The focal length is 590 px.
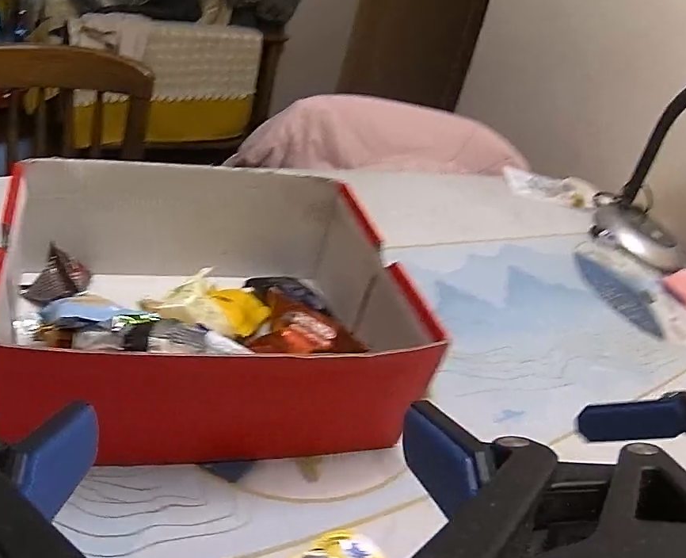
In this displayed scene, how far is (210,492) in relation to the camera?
1.150 ft

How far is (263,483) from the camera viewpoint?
368 millimetres

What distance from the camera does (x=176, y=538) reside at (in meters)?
0.32

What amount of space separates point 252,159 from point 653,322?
67.4 centimetres

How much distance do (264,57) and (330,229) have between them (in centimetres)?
180.9

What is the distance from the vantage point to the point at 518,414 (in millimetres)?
496

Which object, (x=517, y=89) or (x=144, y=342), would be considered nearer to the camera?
(x=144, y=342)

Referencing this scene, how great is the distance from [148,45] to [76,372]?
1826 millimetres

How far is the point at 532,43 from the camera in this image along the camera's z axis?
1.25m

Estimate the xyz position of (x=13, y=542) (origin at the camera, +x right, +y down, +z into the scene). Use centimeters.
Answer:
(-4.1, 3.4, 6.2)

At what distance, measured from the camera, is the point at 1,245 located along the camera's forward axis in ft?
1.09

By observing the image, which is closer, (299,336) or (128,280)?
(299,336)

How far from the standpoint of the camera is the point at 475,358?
54.7 cm

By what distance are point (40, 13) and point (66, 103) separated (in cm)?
86.6

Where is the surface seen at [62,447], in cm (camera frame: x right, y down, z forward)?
(-5.6, 3.5, 10.7)

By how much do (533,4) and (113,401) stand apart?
50.76 inches

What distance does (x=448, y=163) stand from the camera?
100.5cm

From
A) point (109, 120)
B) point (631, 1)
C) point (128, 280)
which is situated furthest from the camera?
point (109, 120)

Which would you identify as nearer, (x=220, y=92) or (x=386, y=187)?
(x=386, y=187)

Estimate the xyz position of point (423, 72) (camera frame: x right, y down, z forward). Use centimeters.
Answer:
(40.0, -96.3, 267.1)

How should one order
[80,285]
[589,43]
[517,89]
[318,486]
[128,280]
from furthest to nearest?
[517,89] → [589,43] → [128,280] → [80,285] → [318,486]

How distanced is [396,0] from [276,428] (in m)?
2.38

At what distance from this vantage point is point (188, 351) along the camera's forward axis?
0.30m
